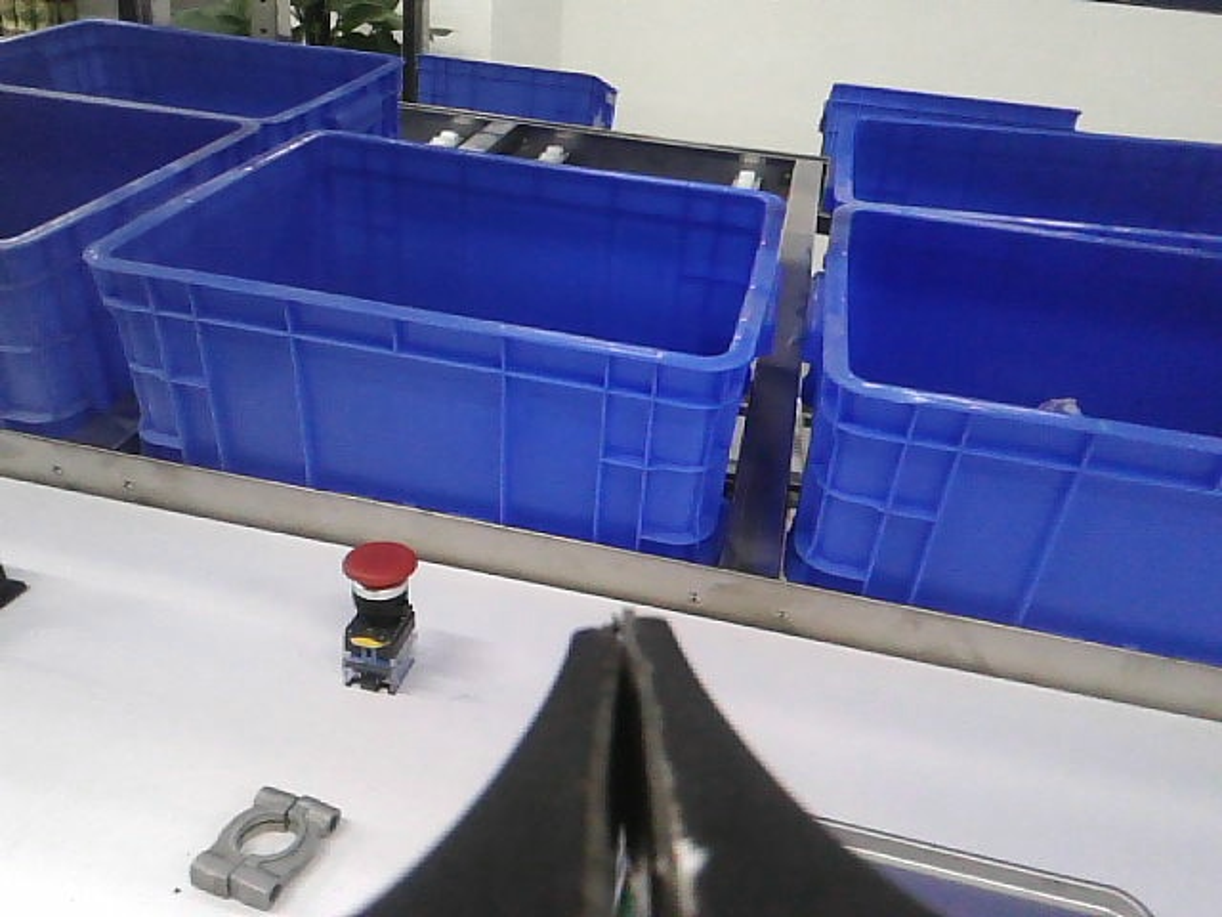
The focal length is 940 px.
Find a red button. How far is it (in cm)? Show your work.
Pixel: (379, 564)
Opposite edges: (342, 566), (417, 566)
Size in the image = 417 - 342 = 75 px
True size ≈ 3.8 cm
Depth = focal length · true size / size in the image = 940 · 3.8 / 75 = 47.6 cm
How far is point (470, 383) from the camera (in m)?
0.574
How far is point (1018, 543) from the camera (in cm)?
54.6
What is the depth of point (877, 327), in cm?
80.3
